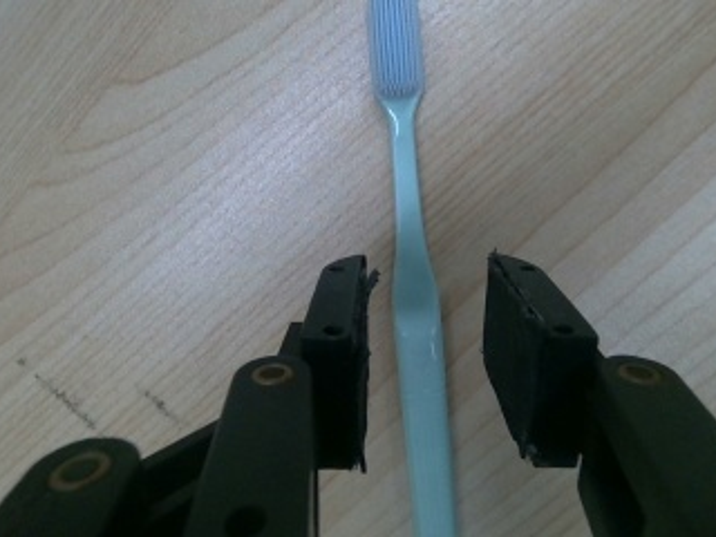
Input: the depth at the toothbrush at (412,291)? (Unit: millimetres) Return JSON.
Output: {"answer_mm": 125}
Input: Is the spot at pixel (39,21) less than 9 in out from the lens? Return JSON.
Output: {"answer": true}
